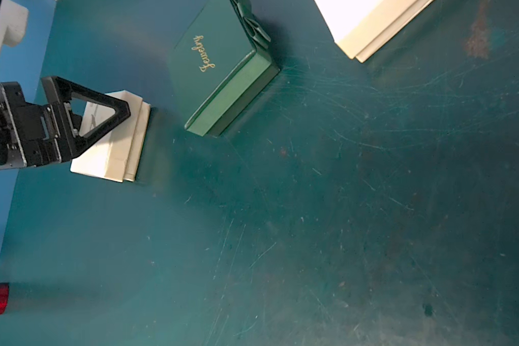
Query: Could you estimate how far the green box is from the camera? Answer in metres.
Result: about 0.260m
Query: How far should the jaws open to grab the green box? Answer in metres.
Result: about 0.088m
